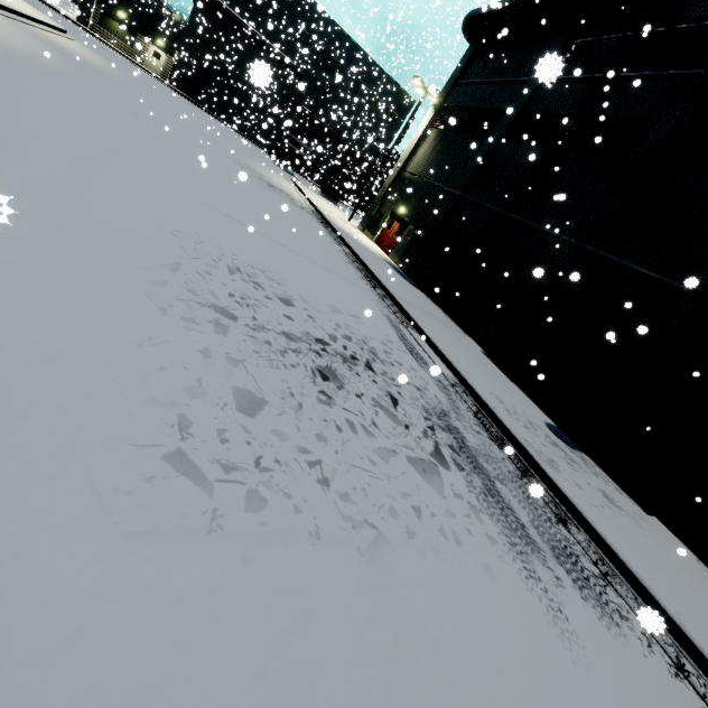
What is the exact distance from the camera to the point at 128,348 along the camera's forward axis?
3.42m

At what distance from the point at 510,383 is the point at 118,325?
1118 cm

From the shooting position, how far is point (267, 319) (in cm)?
570

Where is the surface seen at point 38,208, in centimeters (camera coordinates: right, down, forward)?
(-397, -183, 451)

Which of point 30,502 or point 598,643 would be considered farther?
point 598,643

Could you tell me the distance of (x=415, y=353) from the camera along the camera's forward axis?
914cm

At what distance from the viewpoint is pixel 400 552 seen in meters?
3.32

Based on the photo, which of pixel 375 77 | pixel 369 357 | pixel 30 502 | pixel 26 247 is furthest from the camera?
pixel 375 77

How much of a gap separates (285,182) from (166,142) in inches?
584

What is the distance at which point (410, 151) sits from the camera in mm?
24314

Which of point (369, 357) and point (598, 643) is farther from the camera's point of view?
point (369, 357)

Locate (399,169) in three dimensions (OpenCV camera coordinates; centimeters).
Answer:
(315, -1271, 2476)

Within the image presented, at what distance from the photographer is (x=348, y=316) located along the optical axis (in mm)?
8445

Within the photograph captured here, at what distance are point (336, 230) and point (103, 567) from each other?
1818 centimetres

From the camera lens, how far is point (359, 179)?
1946 inches

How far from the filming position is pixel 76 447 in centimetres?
241

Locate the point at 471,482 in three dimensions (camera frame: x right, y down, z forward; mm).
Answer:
(1712, 1876, 5238)

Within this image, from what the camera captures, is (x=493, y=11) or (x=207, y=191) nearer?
(x=207, y=191)

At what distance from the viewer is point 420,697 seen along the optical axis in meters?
2.39

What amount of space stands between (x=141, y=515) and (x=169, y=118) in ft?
73.5

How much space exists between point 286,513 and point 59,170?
6.61m

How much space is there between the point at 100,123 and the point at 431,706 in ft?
43.9

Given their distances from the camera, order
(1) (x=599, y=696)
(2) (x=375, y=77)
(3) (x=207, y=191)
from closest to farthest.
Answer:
(1) (x=599, y=696), (3) (x=207, y=191), (2) (x=375, y=77)
